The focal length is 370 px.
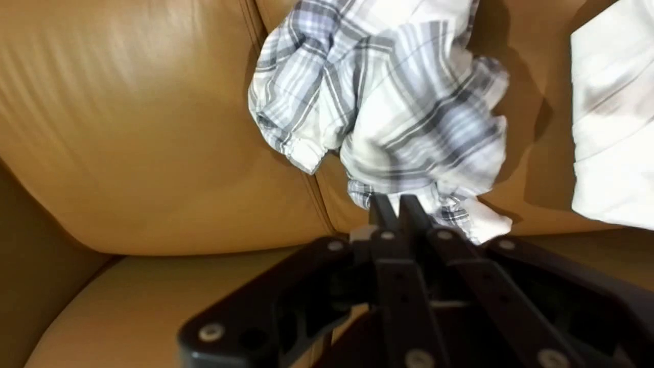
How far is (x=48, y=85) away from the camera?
542mm

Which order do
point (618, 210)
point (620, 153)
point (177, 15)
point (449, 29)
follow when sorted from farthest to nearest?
point (177, 15) → point (618, 210) → point (620, 153) → point (449, 29)

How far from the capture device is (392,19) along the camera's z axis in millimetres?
324

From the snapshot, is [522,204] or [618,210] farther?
[522,204]

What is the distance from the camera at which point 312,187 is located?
0.58 metres

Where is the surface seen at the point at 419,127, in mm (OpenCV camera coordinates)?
(81, -51, 335)

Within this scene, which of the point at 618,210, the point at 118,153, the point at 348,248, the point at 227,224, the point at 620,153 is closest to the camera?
the point at 348,248

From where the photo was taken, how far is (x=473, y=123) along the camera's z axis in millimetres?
320

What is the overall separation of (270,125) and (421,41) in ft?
0.64

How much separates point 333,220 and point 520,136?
0.999 feet

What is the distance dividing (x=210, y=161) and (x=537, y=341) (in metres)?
0.55

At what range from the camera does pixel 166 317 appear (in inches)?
27.14

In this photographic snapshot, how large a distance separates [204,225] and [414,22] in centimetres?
50.9

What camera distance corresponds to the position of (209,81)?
1.625 feet

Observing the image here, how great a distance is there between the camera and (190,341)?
0.08 meters

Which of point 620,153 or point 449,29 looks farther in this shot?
point 620,153

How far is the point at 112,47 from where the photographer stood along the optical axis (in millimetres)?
492

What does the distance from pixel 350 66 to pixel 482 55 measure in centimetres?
15.2

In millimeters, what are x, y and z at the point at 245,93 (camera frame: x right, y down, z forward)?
(-111, -121, 497)

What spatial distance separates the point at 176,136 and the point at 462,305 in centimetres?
53.7

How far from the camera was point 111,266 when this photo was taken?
0.85 m

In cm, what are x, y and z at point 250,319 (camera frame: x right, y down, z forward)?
(-1.9, 3.2, 8.9)
